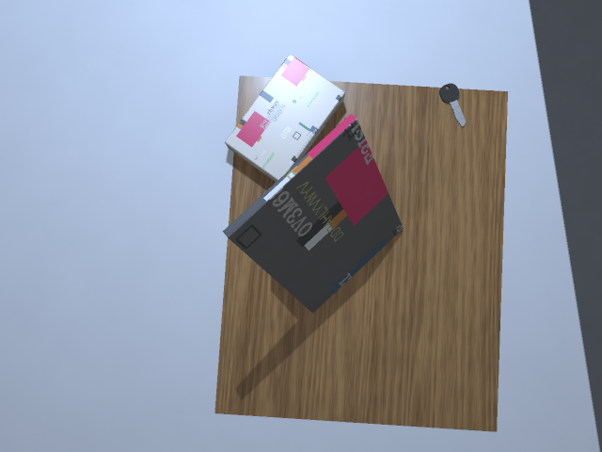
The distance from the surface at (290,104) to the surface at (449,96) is 0.159 m.
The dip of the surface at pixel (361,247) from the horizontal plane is 60 degrees.
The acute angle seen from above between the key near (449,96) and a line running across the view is 69 degrees.
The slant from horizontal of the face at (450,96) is 1 degree.
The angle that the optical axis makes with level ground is 86 degrees.
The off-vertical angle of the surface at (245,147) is 90 degrees.
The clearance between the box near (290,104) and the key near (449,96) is 0.095 m.
